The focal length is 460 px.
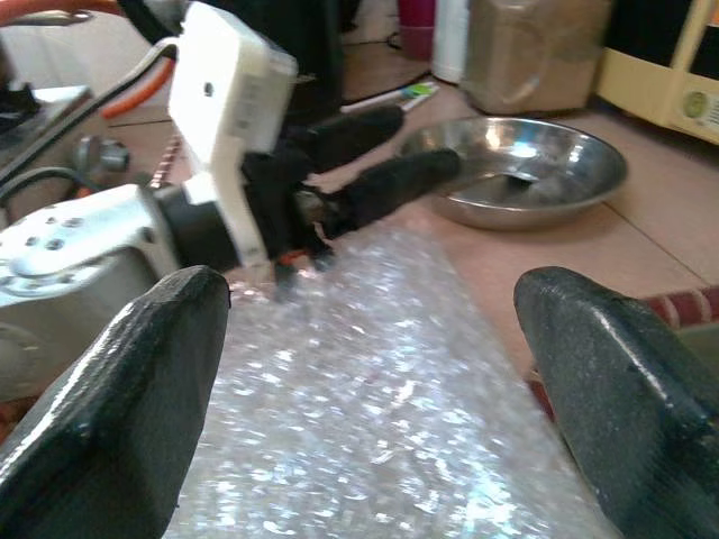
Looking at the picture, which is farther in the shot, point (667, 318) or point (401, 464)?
point (667, 318)

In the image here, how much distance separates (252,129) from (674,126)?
1.202ft

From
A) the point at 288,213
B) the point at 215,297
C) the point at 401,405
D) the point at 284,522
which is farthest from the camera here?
the point at 288,213

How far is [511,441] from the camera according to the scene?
0.157 meters

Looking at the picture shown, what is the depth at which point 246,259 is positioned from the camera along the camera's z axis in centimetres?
18.8

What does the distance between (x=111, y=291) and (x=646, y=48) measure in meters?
0.450

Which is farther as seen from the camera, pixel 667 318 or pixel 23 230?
pixel 667 318

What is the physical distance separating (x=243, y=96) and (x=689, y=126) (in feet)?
1.205

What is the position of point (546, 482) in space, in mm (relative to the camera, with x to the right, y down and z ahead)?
(62, 72, 144)

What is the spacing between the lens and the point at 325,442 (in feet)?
0.512

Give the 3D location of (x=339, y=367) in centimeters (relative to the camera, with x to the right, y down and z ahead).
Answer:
(-0.8, 4.4, 18.5)

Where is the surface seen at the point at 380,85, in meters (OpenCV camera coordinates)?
(0.029, -0.232, 0.587)

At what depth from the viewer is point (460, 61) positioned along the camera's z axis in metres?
0.551

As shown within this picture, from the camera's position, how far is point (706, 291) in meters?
0.246

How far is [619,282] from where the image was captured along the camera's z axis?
0.257 meters

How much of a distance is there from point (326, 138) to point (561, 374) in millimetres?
184

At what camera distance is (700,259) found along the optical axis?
0.269 metres

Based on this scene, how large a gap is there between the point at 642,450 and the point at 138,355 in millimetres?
72

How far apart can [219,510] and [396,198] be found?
147mm

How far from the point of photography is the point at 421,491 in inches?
5.62

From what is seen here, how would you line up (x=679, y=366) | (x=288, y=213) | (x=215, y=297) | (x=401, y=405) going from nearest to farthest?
(x=679, y=366)
(x=215, y=297)
(x=401, y=405)
(x=288, y=213)

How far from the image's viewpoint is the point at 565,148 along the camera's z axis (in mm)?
351

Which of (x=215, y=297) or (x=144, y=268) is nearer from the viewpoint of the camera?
(x=215, y=297)
